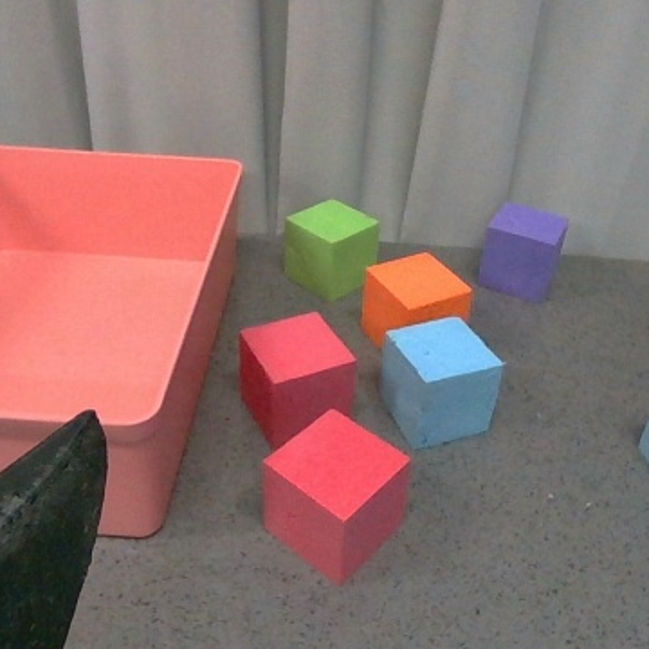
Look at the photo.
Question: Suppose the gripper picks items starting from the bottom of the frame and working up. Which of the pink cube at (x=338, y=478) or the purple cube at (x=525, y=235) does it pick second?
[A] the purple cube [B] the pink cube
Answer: A

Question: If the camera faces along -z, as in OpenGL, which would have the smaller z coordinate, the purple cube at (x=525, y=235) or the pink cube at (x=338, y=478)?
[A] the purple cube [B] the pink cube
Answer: A

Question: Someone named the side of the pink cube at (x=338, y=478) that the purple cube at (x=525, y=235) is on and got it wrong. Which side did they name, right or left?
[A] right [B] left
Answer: B

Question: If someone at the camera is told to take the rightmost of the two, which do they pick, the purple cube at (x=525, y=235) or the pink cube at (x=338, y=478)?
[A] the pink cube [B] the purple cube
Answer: B

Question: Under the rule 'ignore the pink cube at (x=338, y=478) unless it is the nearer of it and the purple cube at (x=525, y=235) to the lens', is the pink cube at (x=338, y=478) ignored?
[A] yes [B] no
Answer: B

